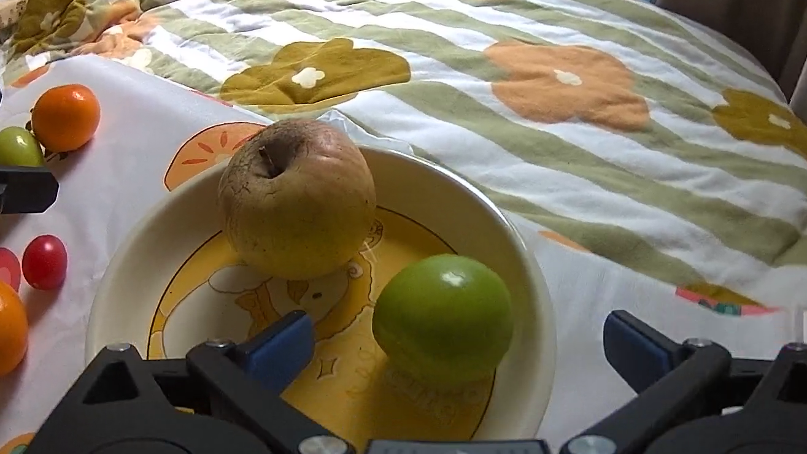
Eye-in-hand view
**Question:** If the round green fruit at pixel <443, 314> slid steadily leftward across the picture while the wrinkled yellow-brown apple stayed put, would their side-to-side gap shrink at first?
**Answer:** yes

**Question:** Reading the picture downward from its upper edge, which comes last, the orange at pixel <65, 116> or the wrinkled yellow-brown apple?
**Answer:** the wrinkled yellow-brown apple

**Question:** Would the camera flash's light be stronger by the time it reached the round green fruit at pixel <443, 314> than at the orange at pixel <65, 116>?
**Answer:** yes

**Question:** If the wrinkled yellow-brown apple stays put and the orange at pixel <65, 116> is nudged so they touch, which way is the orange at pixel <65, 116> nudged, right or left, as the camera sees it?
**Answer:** right

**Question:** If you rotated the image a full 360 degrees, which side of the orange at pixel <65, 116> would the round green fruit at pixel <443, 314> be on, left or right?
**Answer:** right

